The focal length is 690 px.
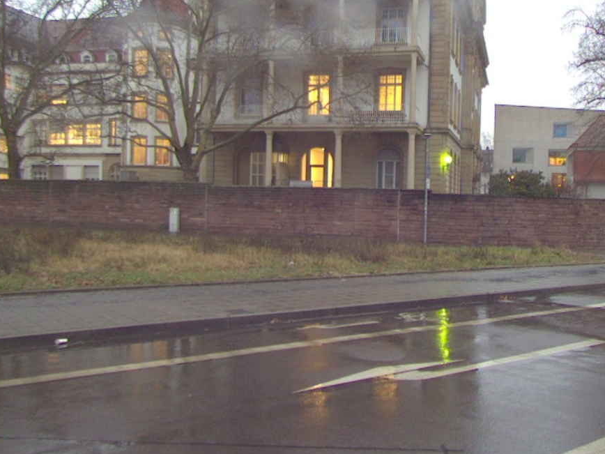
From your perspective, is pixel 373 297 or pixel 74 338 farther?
pixel 373 297

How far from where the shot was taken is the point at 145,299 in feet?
35.6

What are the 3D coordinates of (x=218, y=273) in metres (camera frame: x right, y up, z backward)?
(-1.63, -0.87, -13.61)

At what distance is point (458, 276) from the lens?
15.8 m

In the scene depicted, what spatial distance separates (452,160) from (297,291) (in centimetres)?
3576

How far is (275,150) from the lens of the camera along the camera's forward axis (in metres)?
43.1

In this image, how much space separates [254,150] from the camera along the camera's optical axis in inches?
1715

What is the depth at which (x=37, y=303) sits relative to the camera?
10.2m

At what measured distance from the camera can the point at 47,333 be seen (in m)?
8.36

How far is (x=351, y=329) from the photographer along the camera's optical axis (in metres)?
9.47

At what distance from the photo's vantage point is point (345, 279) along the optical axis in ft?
47.8

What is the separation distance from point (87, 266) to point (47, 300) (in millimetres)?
3064

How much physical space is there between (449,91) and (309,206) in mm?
15824

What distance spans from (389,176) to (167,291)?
33.3m

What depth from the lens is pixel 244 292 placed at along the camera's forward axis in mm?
11919

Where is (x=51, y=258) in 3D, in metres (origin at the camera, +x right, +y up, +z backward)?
(-4.92, -0.59, -13.84)

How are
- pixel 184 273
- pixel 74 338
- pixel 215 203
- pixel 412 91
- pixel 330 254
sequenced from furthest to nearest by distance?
pixel 412 91
pixel 215 203
pixel 330 254
pixel 184 273
pixel 74 338

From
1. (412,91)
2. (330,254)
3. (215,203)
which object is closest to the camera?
(330,254)

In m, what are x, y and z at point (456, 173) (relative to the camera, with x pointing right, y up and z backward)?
(11.08, 3.70, -49.15)

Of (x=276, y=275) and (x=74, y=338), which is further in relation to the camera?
(x=276, y=275)

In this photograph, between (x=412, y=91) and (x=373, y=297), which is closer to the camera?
(x=373, y=297)

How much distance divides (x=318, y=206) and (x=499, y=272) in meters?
15.1

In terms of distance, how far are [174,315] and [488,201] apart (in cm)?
2296
